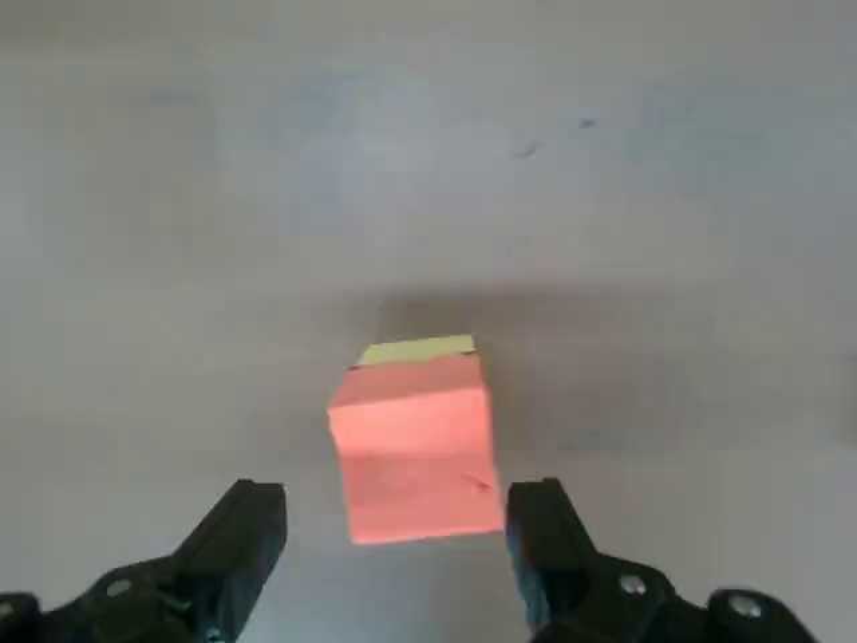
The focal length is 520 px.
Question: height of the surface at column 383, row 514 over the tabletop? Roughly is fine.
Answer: 124mm

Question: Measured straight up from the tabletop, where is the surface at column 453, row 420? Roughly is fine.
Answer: 124mm

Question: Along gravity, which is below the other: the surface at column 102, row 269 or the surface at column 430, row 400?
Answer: The surface at column 102, row 269

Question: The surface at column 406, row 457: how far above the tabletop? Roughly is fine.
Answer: 123mm

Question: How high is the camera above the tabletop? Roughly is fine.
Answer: 306mm

